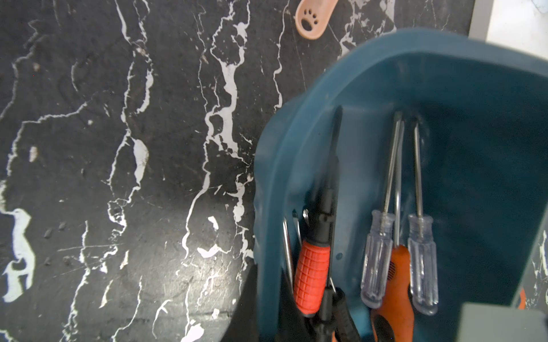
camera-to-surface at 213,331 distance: 0.149 meters
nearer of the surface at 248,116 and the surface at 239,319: the surface at 239,319
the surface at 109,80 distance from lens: 0.118 meters
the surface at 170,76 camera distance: 0.127 meters
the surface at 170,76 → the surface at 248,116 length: 0.056 meters
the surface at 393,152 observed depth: 0.137 meters
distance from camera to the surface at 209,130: 0.137 meters
